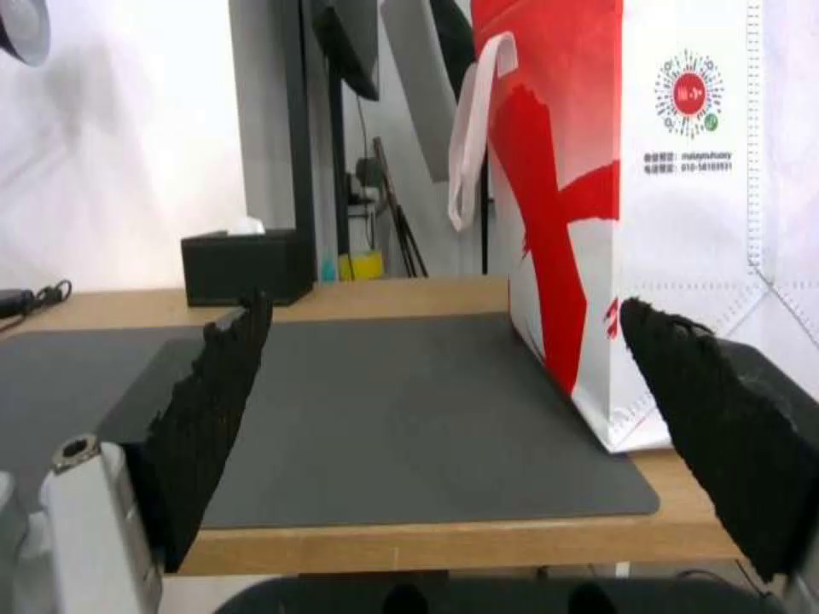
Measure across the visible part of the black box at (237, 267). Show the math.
Physical size ≈ 22.4 cm
Edge pixels: (184, 268), (314, 267)
Size in pixels = √((314 − 184)² + (268 − 267)²) = 130 px
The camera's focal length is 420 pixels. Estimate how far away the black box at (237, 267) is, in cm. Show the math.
Distance = focal length × physical size ÷ size in pixels = 420 × 22.4 ÷ 130 = 72.4 cm
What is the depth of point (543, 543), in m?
0.26
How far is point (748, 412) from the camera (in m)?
0.08
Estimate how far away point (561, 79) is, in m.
0.31
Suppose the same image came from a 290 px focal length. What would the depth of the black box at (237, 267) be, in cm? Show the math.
Distance = focal length × physical size ÷ size in pixels = 290 × 22.4 ÷ 130 = 50.0 cm
